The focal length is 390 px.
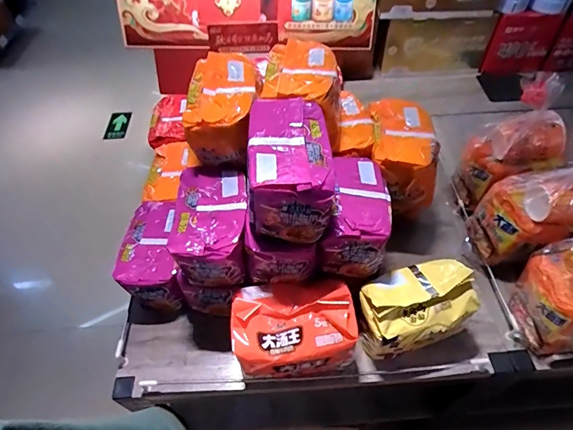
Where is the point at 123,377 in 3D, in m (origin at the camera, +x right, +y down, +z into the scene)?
(-0.326, 0.326, 0.776)

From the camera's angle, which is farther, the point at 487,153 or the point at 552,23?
the point at 552,23

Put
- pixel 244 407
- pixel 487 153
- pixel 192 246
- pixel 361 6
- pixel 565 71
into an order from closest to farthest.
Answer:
pixel 192 246
pixel 487 153
pixel 244 407
pixel 361 6
pixel 565 71

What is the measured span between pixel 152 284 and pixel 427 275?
1.760 ft

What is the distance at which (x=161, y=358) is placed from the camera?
31.31 inches

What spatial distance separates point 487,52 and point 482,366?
1105 mm

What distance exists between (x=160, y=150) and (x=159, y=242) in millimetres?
286

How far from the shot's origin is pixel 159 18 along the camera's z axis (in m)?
1.214

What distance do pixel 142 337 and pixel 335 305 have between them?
43.8cm

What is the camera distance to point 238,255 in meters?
0.683

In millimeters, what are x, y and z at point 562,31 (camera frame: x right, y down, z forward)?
(887, -591, 1246)

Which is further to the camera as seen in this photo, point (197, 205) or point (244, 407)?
point (244, 407)

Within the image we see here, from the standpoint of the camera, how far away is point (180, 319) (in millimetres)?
852

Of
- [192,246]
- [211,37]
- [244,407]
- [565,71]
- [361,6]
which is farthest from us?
[565,71]

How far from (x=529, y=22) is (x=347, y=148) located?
3.166 feet

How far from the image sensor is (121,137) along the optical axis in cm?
226.1

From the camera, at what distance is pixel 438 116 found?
1.275 metres

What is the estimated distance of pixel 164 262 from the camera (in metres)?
0.812

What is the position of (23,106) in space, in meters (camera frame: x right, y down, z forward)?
(-1.197, -0.492, 1.765)

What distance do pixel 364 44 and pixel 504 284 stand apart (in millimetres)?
885

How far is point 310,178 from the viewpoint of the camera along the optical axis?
57.7 cm

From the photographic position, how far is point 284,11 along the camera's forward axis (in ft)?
4.135

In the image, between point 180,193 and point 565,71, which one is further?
point 565,71
